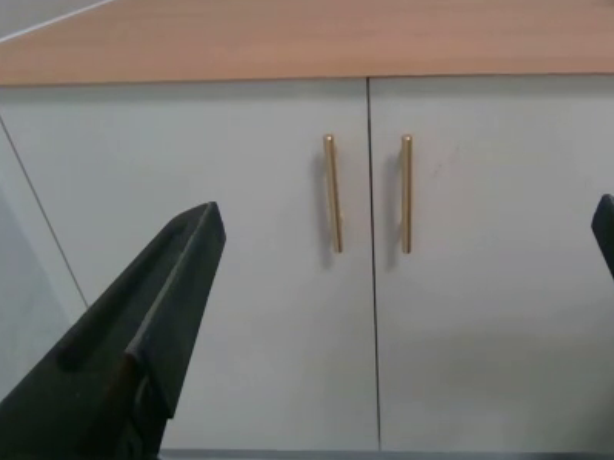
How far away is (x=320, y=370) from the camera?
29.21 inches

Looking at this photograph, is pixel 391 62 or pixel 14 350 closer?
pixel 391 62

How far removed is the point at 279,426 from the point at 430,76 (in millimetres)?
617

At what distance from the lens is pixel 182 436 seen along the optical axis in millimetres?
879

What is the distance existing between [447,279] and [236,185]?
28.0cm

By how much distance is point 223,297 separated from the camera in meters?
0.680

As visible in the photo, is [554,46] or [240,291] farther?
[240,291]

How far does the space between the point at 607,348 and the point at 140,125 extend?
0.661 m

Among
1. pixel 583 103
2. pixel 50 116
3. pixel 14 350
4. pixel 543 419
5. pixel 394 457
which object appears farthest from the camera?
pixel 394 457

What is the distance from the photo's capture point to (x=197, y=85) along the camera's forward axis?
518 millimetres

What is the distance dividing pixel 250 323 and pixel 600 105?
1.660 feet

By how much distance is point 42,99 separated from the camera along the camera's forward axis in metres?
0.554

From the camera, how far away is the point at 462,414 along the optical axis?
0.769m

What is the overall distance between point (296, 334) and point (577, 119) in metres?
0.449

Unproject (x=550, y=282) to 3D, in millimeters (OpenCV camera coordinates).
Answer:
(308, 66, 601)

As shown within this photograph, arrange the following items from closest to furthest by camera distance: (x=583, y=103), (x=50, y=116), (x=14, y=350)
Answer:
(x=583, y=103) → (x=50, y=116) → (x=14, y=350)

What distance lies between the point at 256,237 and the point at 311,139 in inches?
5.87

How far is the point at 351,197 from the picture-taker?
1.866ft

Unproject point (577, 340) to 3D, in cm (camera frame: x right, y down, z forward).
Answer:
(37.6, 15.4, 65.1)

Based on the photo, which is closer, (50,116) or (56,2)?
(50,116)

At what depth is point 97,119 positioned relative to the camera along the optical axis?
0.557m

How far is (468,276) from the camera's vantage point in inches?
24.09

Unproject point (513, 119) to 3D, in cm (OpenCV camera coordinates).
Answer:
(20.9, -11.3, 48.8)
